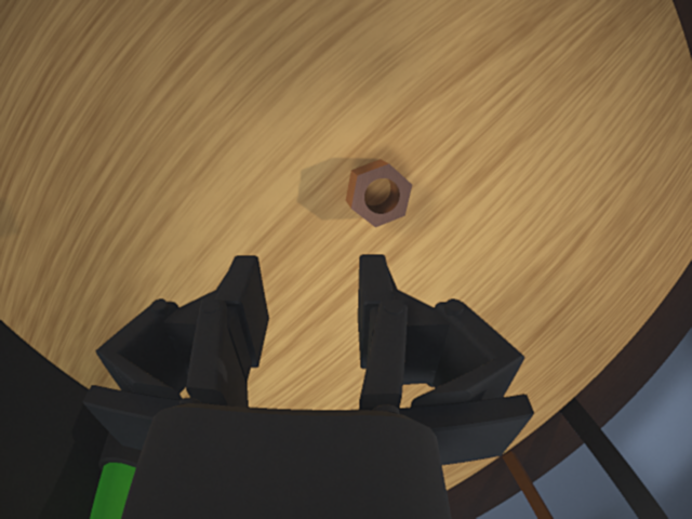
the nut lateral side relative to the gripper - Right
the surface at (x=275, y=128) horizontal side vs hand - Left
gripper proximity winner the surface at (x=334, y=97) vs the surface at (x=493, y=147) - The surface at (x=334, y=97)
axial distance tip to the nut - 129 mm
